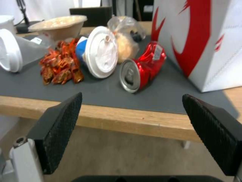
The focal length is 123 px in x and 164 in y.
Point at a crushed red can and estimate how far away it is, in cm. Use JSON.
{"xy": [142, 67], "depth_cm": 24.2}
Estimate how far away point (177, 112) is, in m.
0.22
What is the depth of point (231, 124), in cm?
7.6
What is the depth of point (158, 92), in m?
0.26
